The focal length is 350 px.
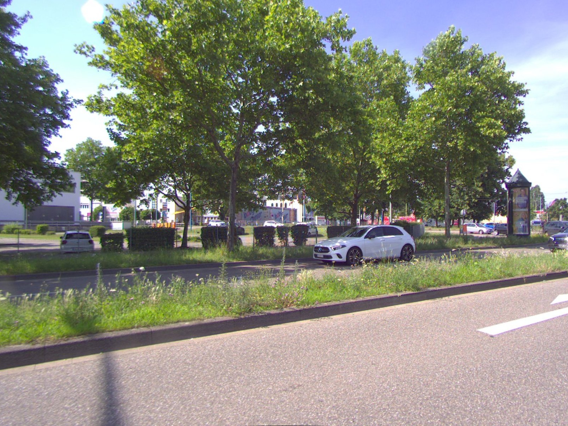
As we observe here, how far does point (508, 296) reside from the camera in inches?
248

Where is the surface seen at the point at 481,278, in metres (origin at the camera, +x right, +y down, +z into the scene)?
(4.15, 1.31, 7.26)

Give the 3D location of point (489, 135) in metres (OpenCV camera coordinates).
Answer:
(11.26, -4.08, 19.08)

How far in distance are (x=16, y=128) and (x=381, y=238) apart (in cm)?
1722

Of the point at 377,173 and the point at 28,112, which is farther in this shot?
the point at 377,173

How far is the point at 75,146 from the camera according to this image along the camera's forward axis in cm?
7320

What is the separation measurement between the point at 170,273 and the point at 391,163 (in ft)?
50.7

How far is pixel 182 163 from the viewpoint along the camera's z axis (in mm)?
22709

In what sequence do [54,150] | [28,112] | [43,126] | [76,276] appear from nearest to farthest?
[76,276] → [28,112] → [54,150] → [43,126]

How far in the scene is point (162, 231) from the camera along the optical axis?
817 inches

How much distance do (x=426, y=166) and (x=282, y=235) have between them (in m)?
11.7

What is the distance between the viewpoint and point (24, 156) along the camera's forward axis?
1851cm

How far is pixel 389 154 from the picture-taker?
21096mm

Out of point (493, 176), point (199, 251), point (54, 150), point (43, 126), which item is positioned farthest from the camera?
point (493, 176)

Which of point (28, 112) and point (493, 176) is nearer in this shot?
point (28, 112)

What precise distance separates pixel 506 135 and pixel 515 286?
62.2ft

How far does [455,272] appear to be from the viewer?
7.30 meters

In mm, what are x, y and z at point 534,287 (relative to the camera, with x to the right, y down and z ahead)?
(5238, 1494, 7212)

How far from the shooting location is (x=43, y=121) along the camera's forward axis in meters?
20.2

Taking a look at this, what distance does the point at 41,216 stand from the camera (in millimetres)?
63421

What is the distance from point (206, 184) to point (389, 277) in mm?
21604

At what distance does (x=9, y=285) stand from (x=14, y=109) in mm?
12681

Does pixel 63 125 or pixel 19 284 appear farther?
pixel 63 125
